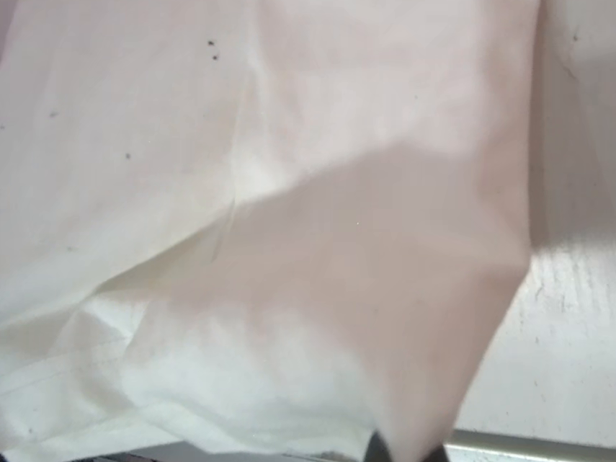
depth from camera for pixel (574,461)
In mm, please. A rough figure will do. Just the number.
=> 166
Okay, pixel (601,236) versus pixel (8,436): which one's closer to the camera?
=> pixel (601,236)
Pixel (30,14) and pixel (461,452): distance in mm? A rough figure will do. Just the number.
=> 288
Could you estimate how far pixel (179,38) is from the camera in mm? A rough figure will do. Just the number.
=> 208
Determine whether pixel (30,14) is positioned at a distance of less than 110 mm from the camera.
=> No
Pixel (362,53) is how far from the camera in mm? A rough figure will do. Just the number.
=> 154
